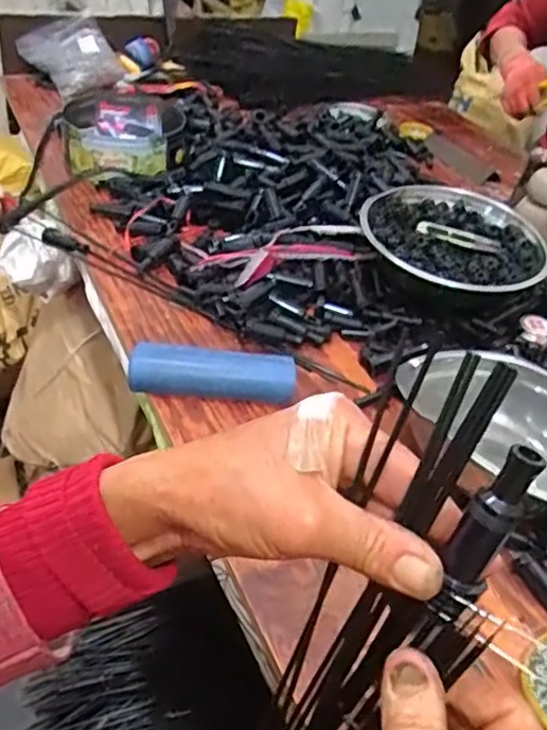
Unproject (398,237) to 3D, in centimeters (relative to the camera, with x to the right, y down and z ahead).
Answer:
(15.3, -15.7, 81.1)

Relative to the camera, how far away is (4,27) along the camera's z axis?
125.7 cm

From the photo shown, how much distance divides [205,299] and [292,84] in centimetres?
89.9

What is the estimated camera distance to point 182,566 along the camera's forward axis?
115.0cm

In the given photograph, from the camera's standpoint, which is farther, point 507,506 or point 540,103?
point 540,103

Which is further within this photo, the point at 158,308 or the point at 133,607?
the point at 133,607

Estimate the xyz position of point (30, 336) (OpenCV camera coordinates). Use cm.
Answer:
(-44.3, -5.1, 118.5)

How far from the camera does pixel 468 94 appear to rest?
2242 millimetres

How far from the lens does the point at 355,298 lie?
78.8 cm

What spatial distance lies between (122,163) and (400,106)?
83.7cm

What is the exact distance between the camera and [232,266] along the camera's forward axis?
2.624 ft

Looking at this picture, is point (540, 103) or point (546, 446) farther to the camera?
point (540, 103)

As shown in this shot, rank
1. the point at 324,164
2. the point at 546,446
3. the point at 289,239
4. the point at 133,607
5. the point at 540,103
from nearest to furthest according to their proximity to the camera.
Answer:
the point at 546,446 → the point at 289,239 → the point at 324,164 → the point at 133,607 → the point at 540,103

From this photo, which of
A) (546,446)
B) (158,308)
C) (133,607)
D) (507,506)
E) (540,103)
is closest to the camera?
(507,506)

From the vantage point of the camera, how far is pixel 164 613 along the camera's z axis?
1127mm

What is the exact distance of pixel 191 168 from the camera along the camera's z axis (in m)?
0.981

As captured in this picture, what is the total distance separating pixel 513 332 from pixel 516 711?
22.45 inches

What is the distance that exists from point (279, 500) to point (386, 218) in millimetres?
632

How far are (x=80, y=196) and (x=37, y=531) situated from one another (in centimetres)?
79.3

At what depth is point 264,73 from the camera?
1.443 m

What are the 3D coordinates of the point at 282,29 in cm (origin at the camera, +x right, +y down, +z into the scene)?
(2.0, -75.5, 150.0)

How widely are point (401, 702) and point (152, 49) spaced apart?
4.843 ft

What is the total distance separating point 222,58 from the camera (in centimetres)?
140.4
